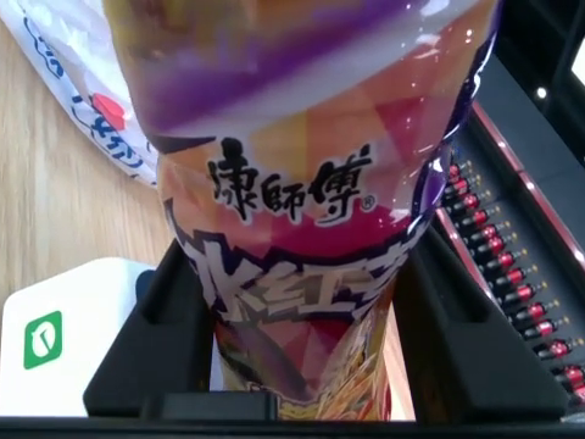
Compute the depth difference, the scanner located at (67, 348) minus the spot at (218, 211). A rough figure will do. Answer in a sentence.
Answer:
Seen from the camera, the scanner located at (67, 348) lies further off than the spot at (218, 211) by about 7 cm.
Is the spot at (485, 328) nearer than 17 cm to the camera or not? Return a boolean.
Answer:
true
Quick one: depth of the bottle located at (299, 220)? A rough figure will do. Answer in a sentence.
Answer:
The depth at the bottle located at (299, 220) is 7 cm.
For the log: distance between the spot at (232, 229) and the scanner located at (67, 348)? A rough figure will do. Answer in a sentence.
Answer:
The actual distance between the spot at (232, 229) and the scanner located at (67, 348) is close to 11 cm.
